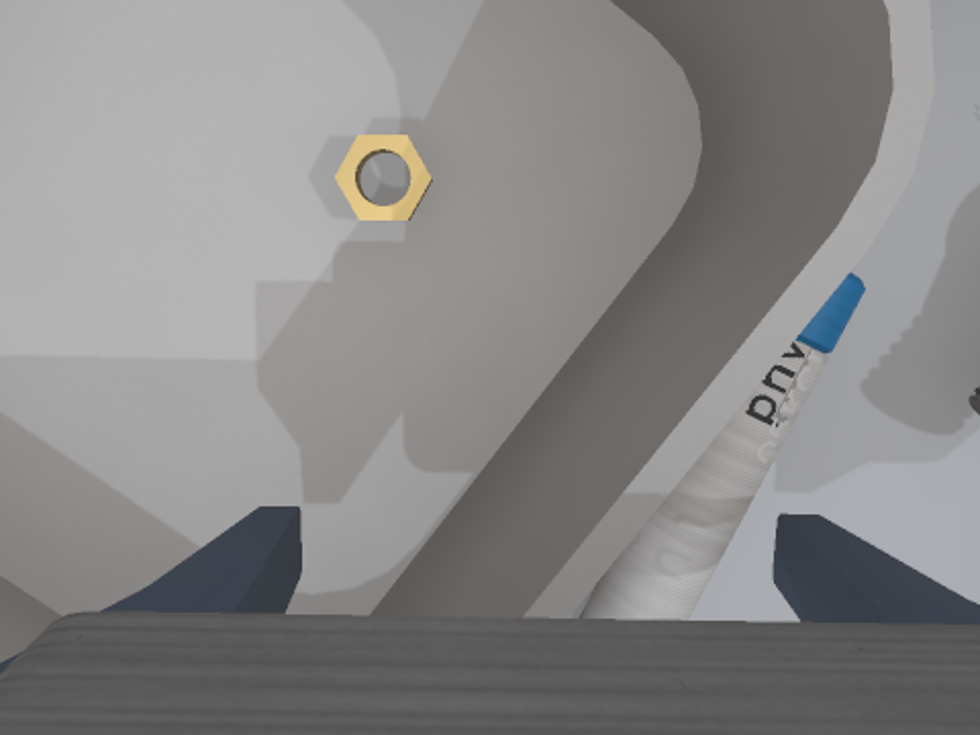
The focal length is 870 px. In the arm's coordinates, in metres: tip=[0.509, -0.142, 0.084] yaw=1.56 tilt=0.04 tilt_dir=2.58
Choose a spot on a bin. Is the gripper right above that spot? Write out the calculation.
Bin: at (248, 339)
Spot straight below the gripper: (528, 501)
Error right in the picture ≈ -0.047 m
Error up in the picture ≈ 0.028 m
Picture right, in the arm's axes = (cos(yaw), sin(yaw)) = (cos(1.56), sin(1.56)) = (0.011, 1.000)
Picture up, in the arm's axes = (-sin(yaw), cos(yaw)) = (-1.000, 0.011)
Move = error right × picture right + error up × picture up = -0.047 × (0.011, 1.000) + 0.028 × (-1.000, 0.011) = (-0.029, -0.047) m
Target = tip + move = (0.509, -0.142) + (-0.029, -0.047) = (0.480, -0.189) m
Length of the move = √((-0.029)² + (-0.047)²) = 0.055 m
Lined up (within 0.02 m)? 0.055 ≥ 0.02, so no
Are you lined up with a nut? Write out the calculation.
Nut: at (356, 166)
Spot straight below the gripper: (528, 501)
Error right in the picture ≈ -0.029 m
Error up in the picture ≈ 0.056 m
Picture right, in the arm's axes = (cos(yaw), sin(yaw)) = (cos(1.56), sin(1.56)) = (0.011, 1.000)
Picture up, in the arm's axes = (-sin(yaw), cos(yaw)) = (-1.000, 0.011)
Move = error right × picture right + error up × picture up = -0.029 × (0.011, 1.000) + 0.056 × (-1.000, 0.011) = (-0.056, -0.028) m
Target = tip + move = (0.509, -0.142) + (-0.056, -0.028) = (0.453, -0.170) m
Length of the move = √((-0.056)² + (-0.028)²) = 0.063 m
Lined up (within 0.02 m)? 0.063 ≥ 0.02, so no
